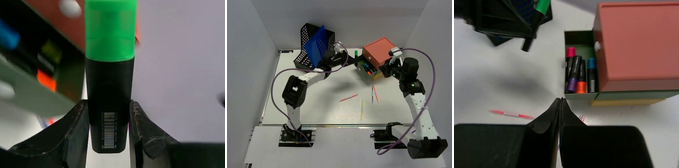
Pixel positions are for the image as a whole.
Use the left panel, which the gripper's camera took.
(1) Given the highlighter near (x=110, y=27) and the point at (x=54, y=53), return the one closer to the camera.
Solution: highlighter near (x=110, y=27)
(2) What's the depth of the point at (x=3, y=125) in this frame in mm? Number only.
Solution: 335
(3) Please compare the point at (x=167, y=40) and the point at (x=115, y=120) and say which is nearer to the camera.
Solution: point at (x=115, y=120)
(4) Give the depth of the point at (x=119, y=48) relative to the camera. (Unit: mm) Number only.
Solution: 118
